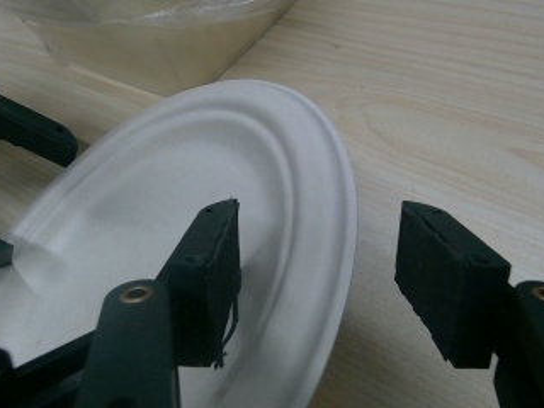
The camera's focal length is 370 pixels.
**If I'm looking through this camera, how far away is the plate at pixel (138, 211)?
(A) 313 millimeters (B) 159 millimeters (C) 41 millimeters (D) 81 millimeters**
(B)

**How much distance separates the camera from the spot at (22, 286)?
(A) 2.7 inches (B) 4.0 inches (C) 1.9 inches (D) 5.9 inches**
(D)

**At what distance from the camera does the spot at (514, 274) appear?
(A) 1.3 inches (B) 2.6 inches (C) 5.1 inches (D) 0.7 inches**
(C)

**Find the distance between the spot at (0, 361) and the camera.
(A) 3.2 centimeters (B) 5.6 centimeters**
(B)

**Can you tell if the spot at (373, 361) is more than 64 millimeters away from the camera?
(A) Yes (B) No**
(A)

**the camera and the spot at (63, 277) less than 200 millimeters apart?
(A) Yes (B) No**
(A)

